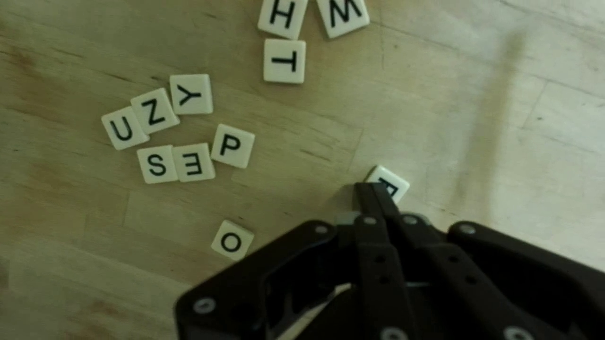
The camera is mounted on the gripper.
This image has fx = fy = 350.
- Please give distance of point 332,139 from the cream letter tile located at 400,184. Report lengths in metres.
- approximately 0.041 m
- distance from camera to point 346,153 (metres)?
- approximately 0.171 m
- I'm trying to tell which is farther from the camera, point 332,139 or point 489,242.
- point 332,139
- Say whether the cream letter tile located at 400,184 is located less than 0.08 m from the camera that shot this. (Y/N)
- N
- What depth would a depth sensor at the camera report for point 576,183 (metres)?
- approximately 0.165 m
